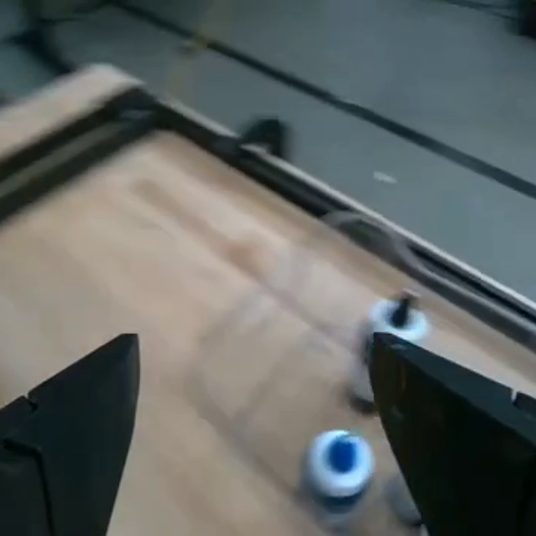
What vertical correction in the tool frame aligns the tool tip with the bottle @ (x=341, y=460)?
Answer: Down: 5.4 in
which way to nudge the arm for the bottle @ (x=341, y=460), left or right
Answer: Right
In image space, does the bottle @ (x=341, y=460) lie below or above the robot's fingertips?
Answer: Below
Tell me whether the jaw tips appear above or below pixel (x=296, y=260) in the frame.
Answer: Below
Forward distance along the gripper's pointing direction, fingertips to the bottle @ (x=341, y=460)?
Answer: ~4.6 in
